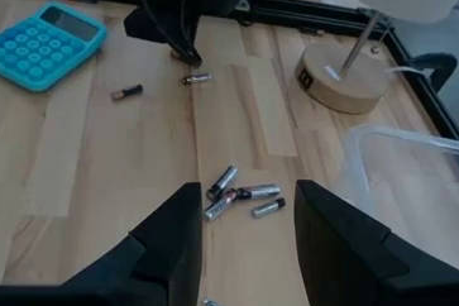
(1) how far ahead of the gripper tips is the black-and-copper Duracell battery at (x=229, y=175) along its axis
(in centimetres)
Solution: 33.3 centimetres
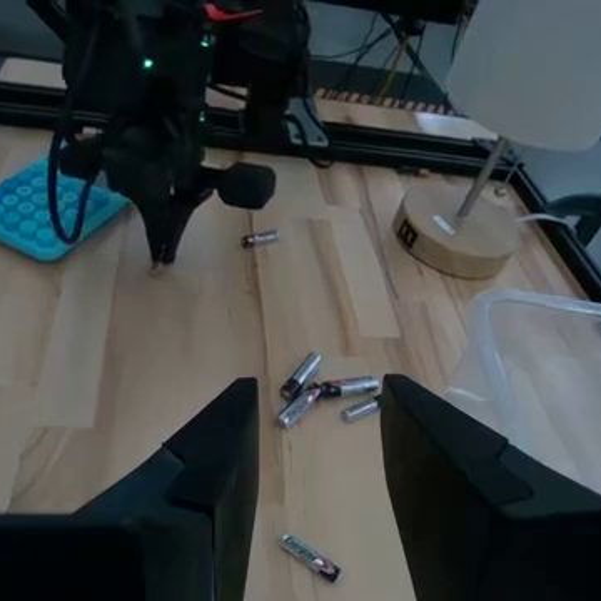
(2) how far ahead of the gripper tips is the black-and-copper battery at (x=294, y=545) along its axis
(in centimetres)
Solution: 18.9 centimetres
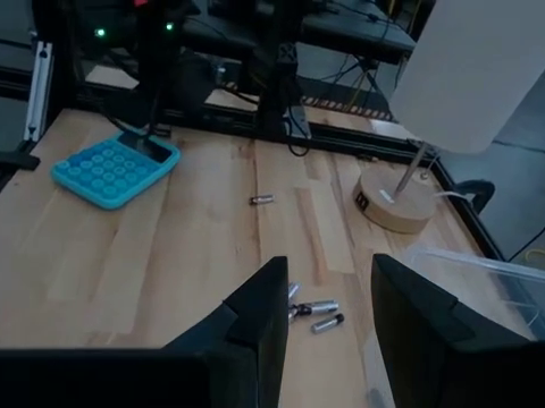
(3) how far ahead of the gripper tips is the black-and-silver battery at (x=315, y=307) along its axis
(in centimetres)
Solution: 27.8 centimetres
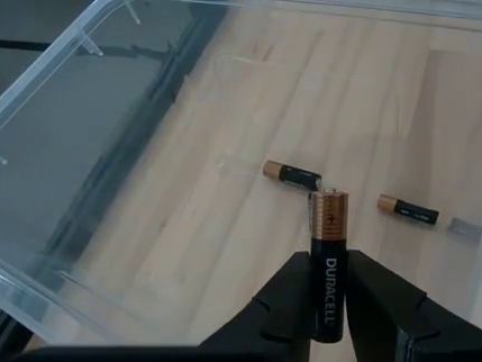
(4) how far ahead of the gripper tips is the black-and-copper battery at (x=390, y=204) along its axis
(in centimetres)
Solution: 15.6 centimetres
